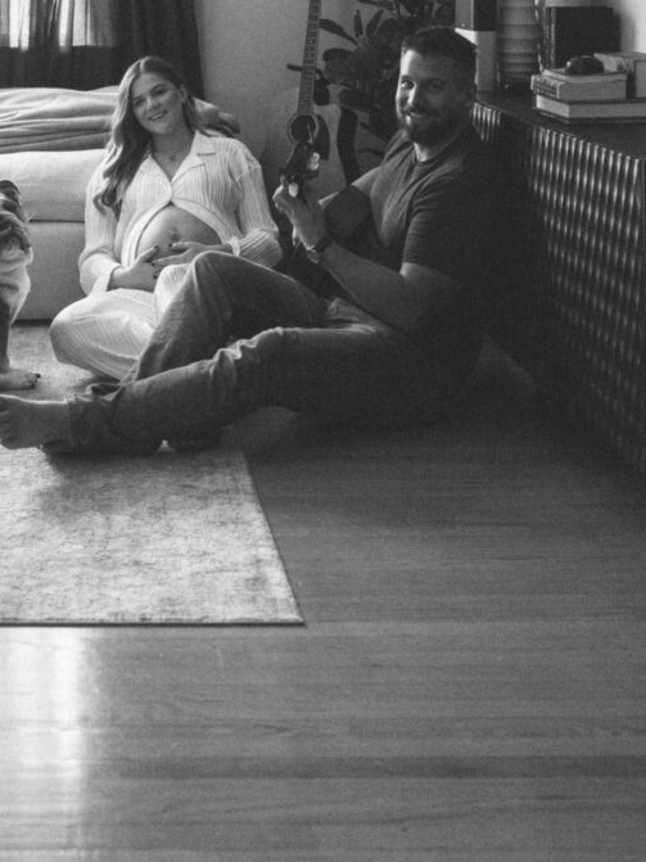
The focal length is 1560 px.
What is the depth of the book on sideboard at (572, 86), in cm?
347.5
